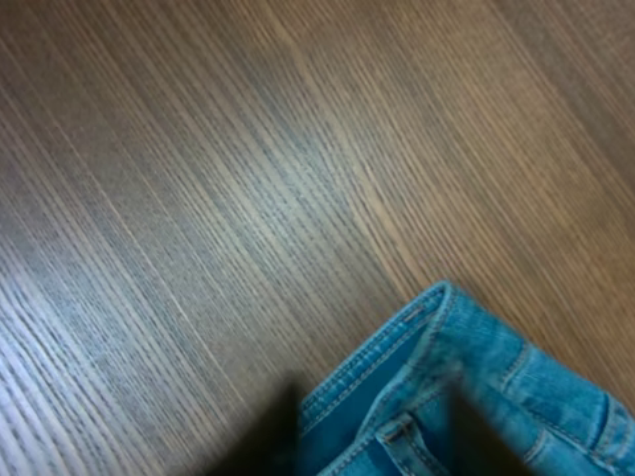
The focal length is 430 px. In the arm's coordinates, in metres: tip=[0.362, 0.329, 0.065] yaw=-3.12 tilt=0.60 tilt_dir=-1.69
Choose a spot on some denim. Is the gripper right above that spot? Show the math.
Denim: pixel (373, 410)
Where the gripper would land: (355, 350)
Error right in the image ≈ 0.008 m
Error up in the image ≈ -0.022 m
Image right, in the arm's axes = (cos(yaw), sin(yaw)) = (cos(-3.12), sin(-3.12)) = (-1.000, -0.022)
Image up, in the arm's axes = (-sin(yaw), cos(yaw)) = (0.022, -1.000)
Move = error right * image right + error up * image up = 0.008 * (-1.000, -0.022) + (-0.022) * (0.022, -1.000) = (-0.008, 0.022) m
Target = tip + move = (0.362, 0.329) + (-0.008, 0.022) = (0.354, 0.351) m
Distance to move = sqrt((-0.008)^2 + 0.022^2) = 0.023 m
Lined up (within 0.02 m)? 0.023 >= 0.02, so no
